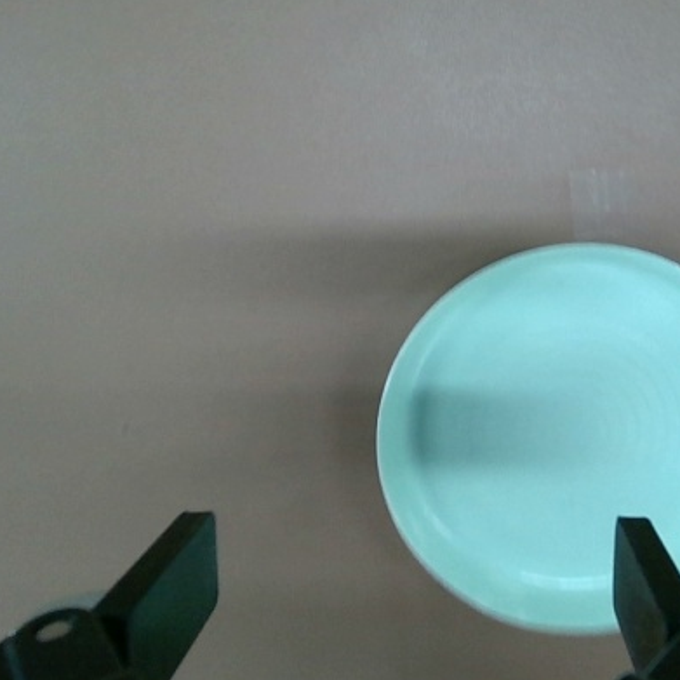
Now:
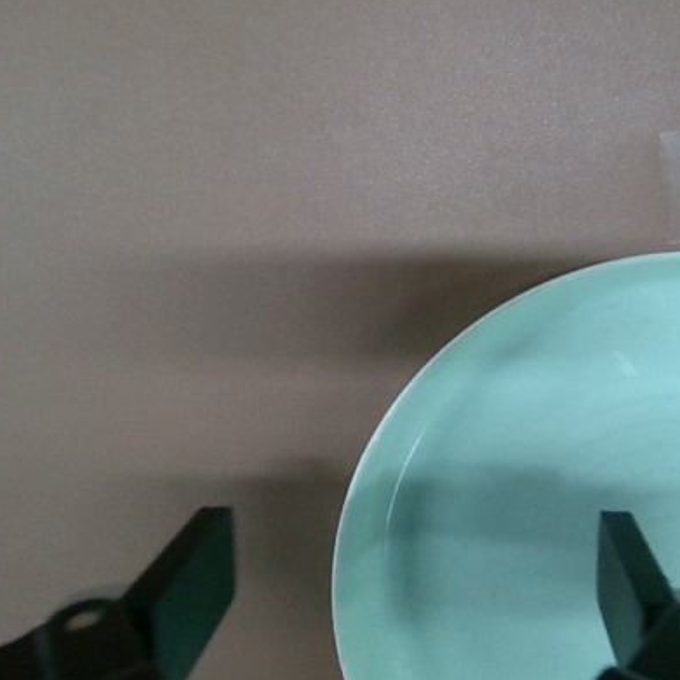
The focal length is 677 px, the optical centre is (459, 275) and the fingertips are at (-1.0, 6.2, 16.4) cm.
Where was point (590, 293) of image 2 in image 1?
[525, 268]
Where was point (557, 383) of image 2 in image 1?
[507, 322]
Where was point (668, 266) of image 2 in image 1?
[573, 254]
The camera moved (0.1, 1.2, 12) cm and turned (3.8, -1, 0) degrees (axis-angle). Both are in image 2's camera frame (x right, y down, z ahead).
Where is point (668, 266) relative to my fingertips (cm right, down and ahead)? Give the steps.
Same point in image 1: (573, 254)
Lens distortion: small
Without the rotation = (573, 254) rotated by (-3.8, 1, 0) degrees = (585, 299)
Disparity in x = 585 − 668 = -83 px
Pixels from centre = 585 − 459 = 126 px
Depth = (focal length × move right − pixels from centre × move ahead) / disparity = (677 × 0.1 − 126 × 12) / (-83) = (67.7 − 1512) / (-83) = -1444.3 / (-83) = 17.4 cm
Right of the camera = (x − centre x) × depth / focal length = (668 − 459) × 17.4 / 677 = 5.4 cm
Down from the camera = (y − centre y) × depth / focal length = (266 − 275) × 17.4 / 677 = -0.2 cm
Offset = (right, down, depth) − fingertips = (5.4, -0.2, 17.4) − (-1.0, 6.2, 16.4) = (6.4, -6.4, 1.0) cm
Is that point where the fingertips would close? no
